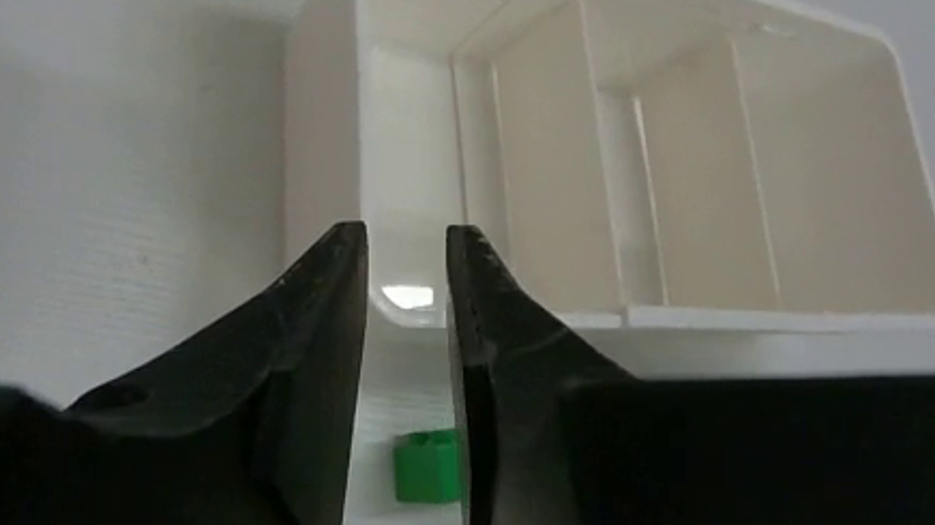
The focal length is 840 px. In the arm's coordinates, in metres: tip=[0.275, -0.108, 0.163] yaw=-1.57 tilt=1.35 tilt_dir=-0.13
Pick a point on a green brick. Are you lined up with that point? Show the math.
Green brick: at (425, 455)
Going straight down, the gripper lands at: (187, 374)
Error right in the picture ≈ 0.079 m
Error up in the picture ≈ -0.024 m
Picture right, in the arm's axes = (cos(yaw), sin(yaw)) = (cos(-1.57), sin(-1.57)) = (0.001, -1.000)
Picture up, in the arm's axes = (-sin(yaw), cos(yaw)) = (1.000, 0.001)
Move = error right × picture right + error up × picture up = 0.079 × (0.001, -1.000) + (-0.024) × (1.000, 0.001) = (-0.024, -0.079) m
New position = tip + move = (0.275, -0.108) + (-0.024, -0.079) = (0.251, -0.187) m
Distance to move = √((-0.024)² + (-0.079)²) = 0.083 m
Lined up (within 0.02 m)? 0.083 ≥ 0.02, so no
